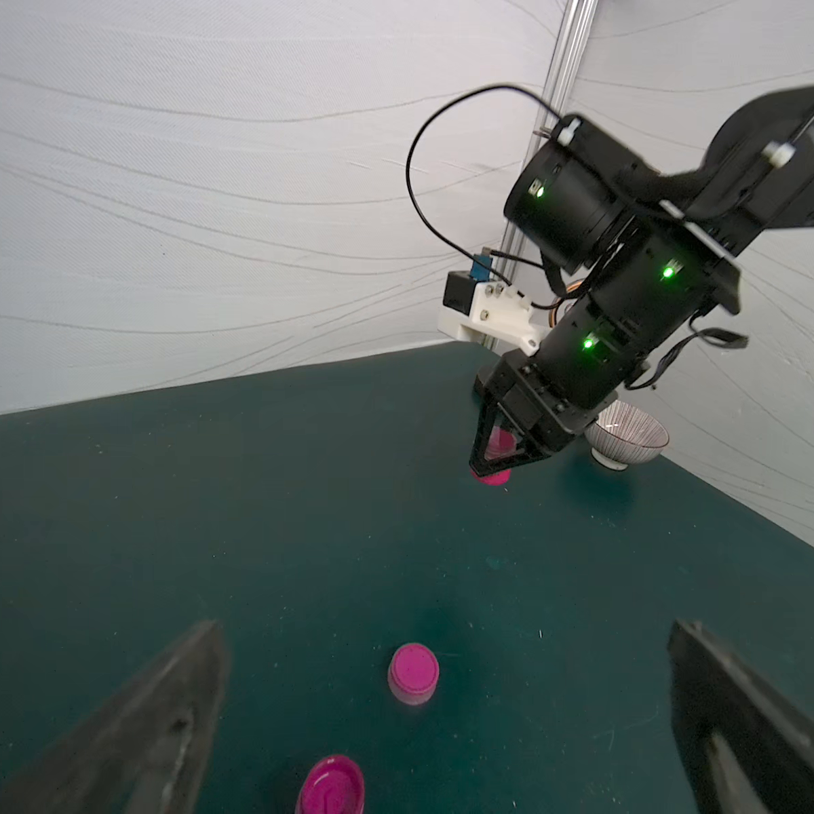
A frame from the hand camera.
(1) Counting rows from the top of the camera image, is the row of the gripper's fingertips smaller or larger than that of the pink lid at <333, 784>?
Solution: The row number is smaller for the gripper's fingertips.
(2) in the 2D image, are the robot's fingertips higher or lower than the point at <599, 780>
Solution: The robot's fingertips are higher in the 2D image.
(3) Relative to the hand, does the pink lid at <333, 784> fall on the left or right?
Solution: Easy: left.
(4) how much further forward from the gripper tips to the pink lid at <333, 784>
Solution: About 0.058 m.
